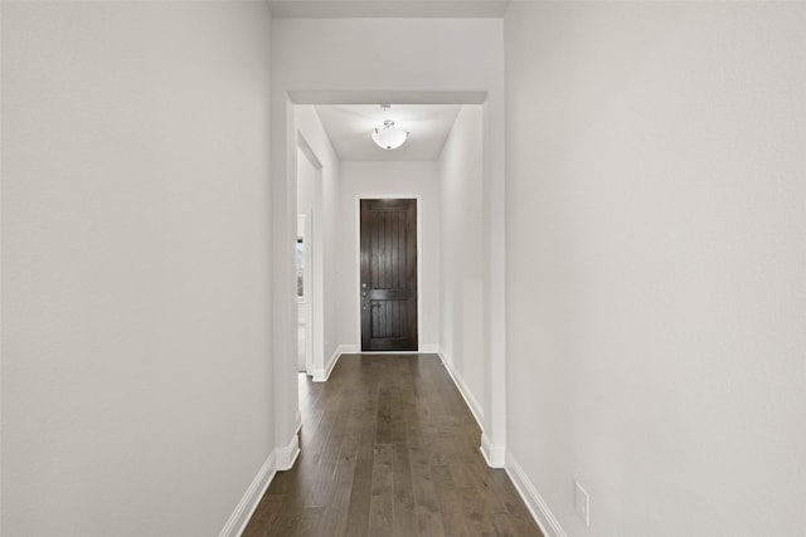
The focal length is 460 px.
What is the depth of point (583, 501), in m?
1.712
